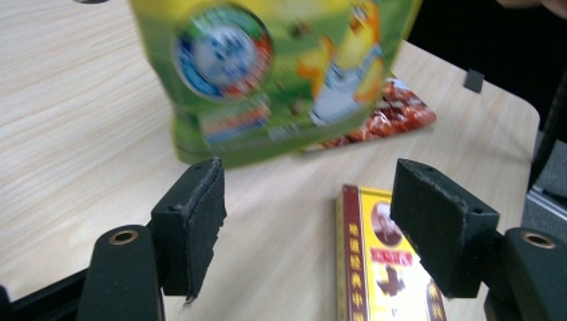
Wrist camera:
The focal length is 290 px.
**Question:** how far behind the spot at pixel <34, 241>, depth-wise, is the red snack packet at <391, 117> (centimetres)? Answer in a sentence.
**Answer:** Subtracting the depth of the spot at pixel <34, 241> from that of the red snack packet at <391, 117> gives 11.0 cm.

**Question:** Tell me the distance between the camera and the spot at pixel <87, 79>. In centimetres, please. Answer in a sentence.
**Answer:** The distance between the lens and the spot at pixel <87, 79> is 26.5 cm.

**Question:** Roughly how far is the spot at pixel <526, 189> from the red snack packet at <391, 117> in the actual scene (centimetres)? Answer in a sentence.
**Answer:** The estimated distance from the red snack packet at <391, 117> to the spot at pixel <526, 189> is 14.0 cm.

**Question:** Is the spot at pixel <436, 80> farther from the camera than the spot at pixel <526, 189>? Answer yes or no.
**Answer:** Yes

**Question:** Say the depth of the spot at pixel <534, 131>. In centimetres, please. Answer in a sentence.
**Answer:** The distance between the lens and the spot at pixel <534, 131> is 32.3 cm.

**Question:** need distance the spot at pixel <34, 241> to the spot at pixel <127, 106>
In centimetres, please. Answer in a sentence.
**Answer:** The spot at pixel <34, 241> and the spot at pixel <127, 106> are 12.5 cm apart.

